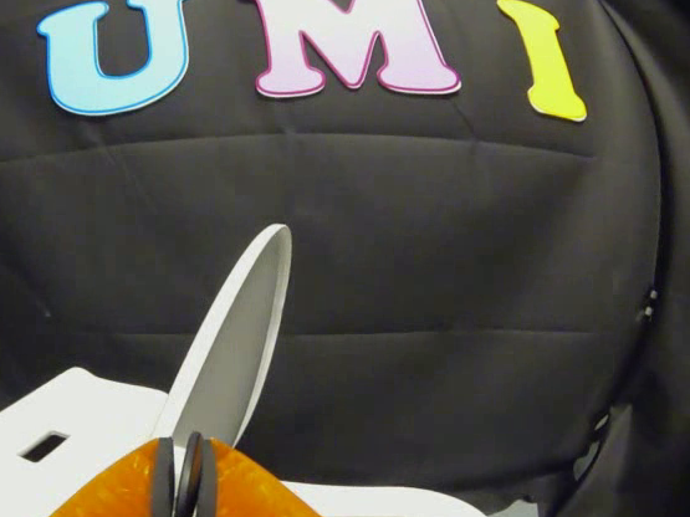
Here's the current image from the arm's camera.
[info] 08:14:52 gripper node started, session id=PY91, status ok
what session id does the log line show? the session id is PY91.
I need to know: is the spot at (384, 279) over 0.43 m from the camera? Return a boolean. True
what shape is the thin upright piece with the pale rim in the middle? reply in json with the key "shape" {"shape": "oval"}
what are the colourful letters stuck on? they're on a black cloth backdrop.
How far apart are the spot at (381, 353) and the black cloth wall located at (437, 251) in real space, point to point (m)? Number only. 0.224
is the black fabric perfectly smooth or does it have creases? it has creases running across it.
